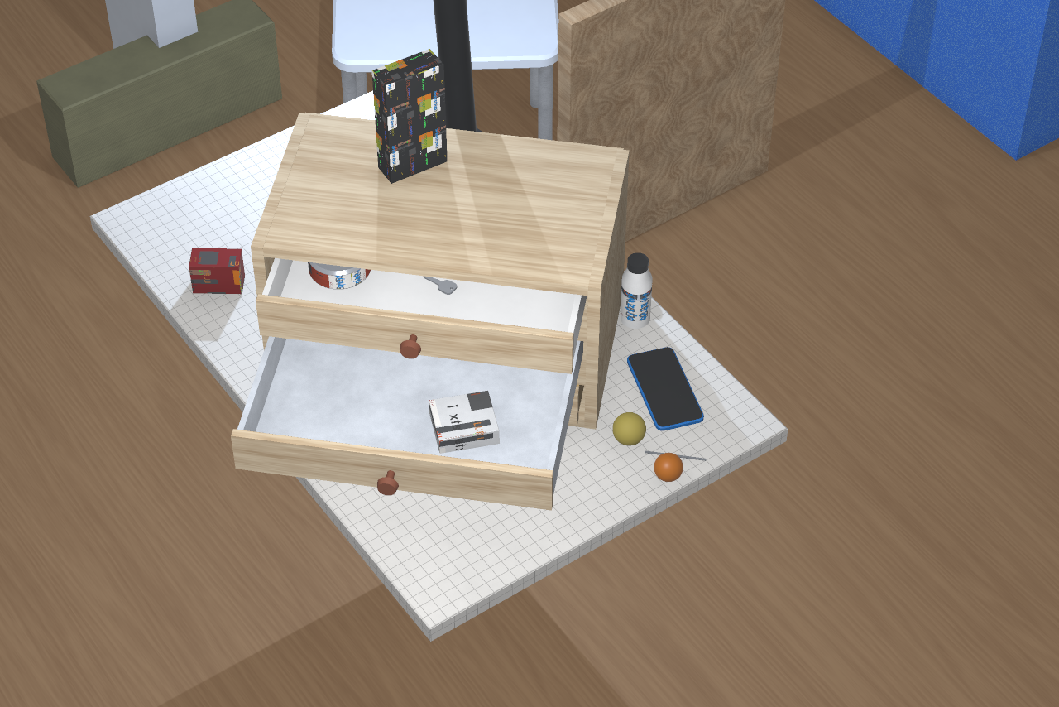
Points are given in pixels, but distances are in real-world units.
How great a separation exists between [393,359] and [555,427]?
0.825 feet

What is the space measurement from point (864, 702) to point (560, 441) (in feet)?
3.87

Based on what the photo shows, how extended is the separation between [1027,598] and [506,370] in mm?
1379

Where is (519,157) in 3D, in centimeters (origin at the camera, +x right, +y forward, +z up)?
(-1.3, 307.9, 26.8)

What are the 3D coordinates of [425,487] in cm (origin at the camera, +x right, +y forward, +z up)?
(-13.3, 288.6, -17.2)

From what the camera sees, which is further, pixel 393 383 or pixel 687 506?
pixel 687 506

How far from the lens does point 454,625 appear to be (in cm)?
291.1

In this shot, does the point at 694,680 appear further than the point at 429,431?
Yes

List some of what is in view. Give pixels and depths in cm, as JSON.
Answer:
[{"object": "ball", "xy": [629, 429], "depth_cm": 305.7}, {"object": "bottle", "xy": [636, 292], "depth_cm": 318.8}]

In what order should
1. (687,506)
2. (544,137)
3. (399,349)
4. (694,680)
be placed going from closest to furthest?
(399,349), (694,680), (687,506), (544,137)

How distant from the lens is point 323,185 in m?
3.04

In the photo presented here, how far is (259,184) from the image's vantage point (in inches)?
135.84

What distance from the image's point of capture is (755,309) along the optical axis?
176.17 inches

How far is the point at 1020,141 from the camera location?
4.73 metres

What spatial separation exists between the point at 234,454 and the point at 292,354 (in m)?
0.21

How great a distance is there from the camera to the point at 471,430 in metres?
2.93

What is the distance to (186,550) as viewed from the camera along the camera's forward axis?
406.2 centimetres

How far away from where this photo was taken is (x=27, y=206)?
467.7 cm
